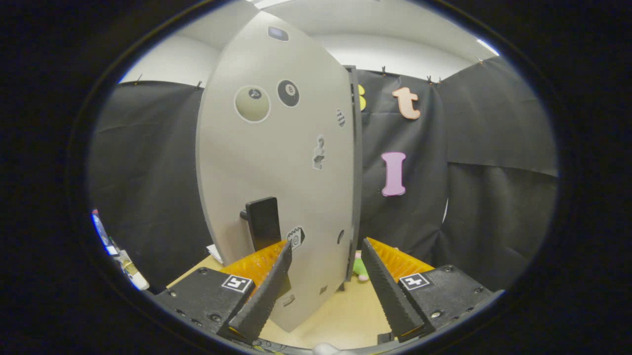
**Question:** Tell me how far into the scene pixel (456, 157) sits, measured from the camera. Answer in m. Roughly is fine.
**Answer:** It's roughly 0.70 m from the lens.

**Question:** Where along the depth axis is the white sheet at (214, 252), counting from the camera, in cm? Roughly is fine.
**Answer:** About 63 cm from the camera.

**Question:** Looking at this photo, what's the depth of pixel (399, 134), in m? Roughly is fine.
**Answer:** About 0.82 m.

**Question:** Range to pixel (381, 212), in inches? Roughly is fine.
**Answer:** It's roughly 36 in from the lens.

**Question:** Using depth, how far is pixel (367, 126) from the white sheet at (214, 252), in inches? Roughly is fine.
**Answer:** Straight line: 45 in.

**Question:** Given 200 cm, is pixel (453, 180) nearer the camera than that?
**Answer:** Yes.

